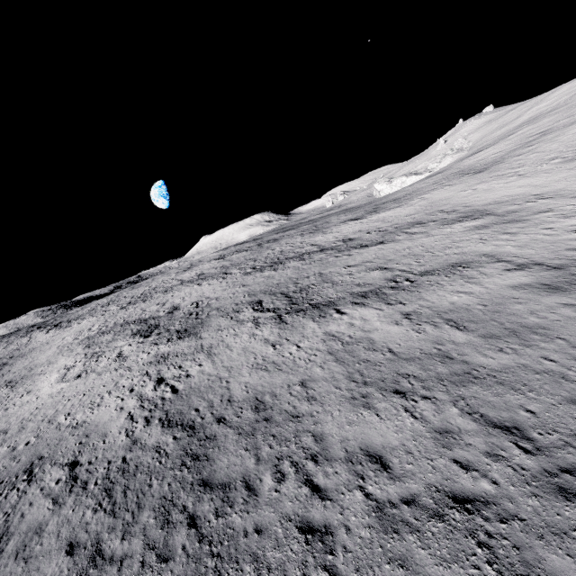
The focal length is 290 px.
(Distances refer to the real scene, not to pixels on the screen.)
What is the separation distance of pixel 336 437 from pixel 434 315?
912cm

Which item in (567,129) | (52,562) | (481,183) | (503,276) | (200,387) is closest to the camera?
(52,562)

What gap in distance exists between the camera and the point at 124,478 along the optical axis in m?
11.2

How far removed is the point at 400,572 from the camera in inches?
255

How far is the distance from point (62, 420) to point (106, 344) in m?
14.8

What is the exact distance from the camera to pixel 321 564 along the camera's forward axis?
22.9 feet

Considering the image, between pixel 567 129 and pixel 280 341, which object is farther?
pixel 567 129

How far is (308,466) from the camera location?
9.49 metres

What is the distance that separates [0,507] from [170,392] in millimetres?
7503

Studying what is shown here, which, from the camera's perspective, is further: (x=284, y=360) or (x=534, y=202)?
(x=534, y=202)

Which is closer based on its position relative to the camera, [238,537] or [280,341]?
[238,537]

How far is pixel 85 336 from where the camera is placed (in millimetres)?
39469

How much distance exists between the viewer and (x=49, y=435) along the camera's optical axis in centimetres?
1612

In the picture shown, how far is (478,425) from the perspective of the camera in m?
9.23

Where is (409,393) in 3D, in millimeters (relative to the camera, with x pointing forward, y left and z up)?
(11172, -4696, -4102)

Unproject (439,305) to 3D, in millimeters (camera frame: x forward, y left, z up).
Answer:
(16406, -8639, -1000)

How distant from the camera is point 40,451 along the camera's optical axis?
14.9m

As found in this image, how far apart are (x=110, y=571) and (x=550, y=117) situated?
8069 centimetres

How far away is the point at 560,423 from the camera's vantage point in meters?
8.58

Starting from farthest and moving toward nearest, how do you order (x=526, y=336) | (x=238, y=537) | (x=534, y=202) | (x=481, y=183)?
(x=481, y=183) > (x=534, y=202) > (x=526, y=336) > (x=238, y=537)

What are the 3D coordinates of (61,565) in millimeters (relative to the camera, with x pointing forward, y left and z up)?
(8766, 6889, -8451)

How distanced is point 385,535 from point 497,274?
53.9 ft

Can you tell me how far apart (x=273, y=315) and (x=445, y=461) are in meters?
15.2
